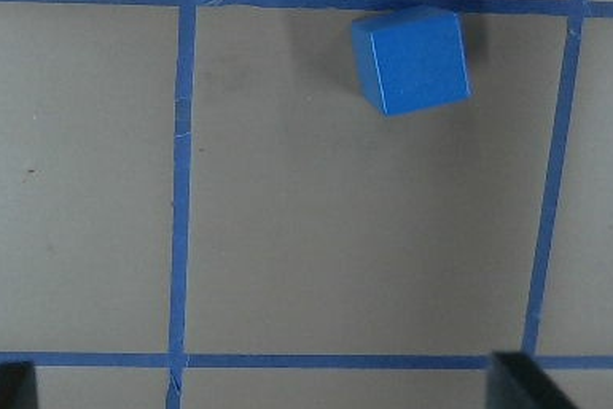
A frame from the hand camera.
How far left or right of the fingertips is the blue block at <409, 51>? Right: 99 mm.
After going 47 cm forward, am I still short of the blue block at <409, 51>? No.
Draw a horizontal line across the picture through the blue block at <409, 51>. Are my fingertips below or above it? Below.
